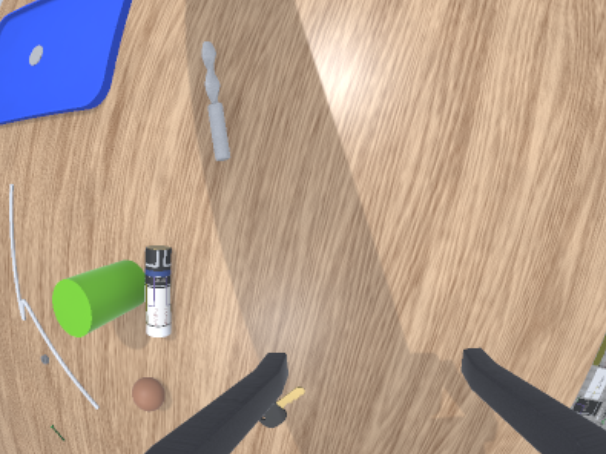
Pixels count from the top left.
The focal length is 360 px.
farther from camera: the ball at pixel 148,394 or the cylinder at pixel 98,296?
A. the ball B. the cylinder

A

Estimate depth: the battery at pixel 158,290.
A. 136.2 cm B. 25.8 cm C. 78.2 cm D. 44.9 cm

B

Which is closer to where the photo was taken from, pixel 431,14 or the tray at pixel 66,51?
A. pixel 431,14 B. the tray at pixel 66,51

A

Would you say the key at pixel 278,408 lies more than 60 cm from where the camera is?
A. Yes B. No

B

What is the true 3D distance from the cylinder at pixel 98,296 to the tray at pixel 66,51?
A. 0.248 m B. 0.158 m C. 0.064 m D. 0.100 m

A

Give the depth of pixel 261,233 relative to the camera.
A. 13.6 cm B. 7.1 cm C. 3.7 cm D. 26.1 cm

D

